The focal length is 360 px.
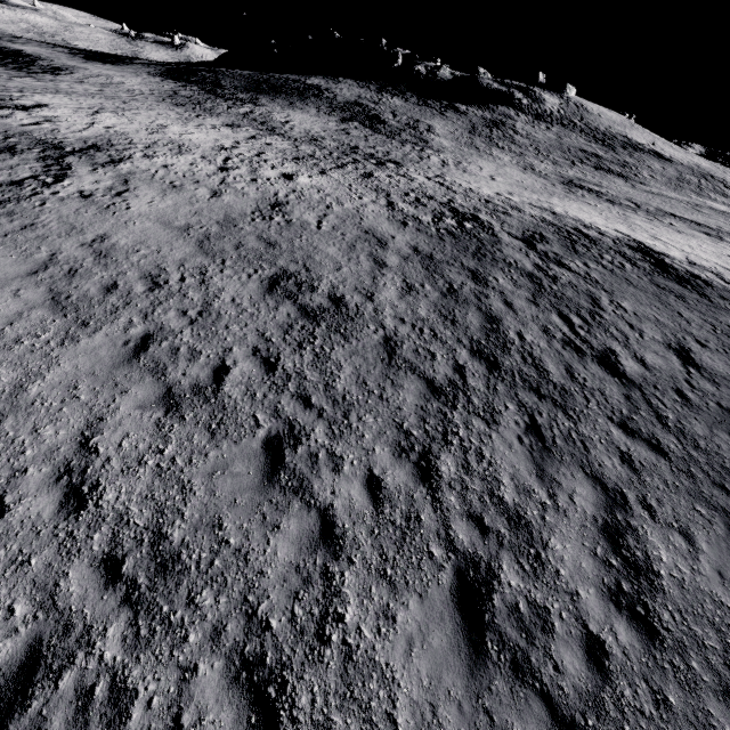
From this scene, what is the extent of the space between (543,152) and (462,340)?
5239 centimetres

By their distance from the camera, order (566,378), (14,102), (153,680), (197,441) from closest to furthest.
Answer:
(153,680)
(197,441)
(566,378)
(14,102)

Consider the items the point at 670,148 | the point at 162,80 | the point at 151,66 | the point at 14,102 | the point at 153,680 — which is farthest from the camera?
the point at 670,148

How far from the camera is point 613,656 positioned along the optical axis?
5.47 m

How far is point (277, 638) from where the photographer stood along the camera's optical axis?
5.00 meters

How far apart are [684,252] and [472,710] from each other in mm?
24963

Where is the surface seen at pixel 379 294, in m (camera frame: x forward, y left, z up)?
(11.41, -0.45, 2.19)

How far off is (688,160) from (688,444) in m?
79.9

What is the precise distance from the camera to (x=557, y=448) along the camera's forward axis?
8.09 metres

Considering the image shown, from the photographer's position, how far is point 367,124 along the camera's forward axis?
149ft

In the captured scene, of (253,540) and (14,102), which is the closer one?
(253,540)

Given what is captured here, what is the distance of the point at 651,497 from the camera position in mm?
7512

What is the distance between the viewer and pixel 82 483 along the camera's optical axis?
19.4ft

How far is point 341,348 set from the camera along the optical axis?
930 centimetres

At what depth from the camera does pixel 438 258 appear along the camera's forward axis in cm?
1402

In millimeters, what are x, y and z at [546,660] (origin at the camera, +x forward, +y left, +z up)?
(5316, -2650, -4311)

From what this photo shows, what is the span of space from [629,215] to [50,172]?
119 ft

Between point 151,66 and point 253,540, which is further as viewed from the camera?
point 151,66

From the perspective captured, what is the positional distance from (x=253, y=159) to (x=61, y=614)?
21.7 m

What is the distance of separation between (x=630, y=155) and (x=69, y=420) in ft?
248

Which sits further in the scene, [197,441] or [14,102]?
[14,102]

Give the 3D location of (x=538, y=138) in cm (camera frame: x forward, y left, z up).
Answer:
(5453, -2599, 3383)

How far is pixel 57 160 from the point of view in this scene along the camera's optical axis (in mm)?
14562
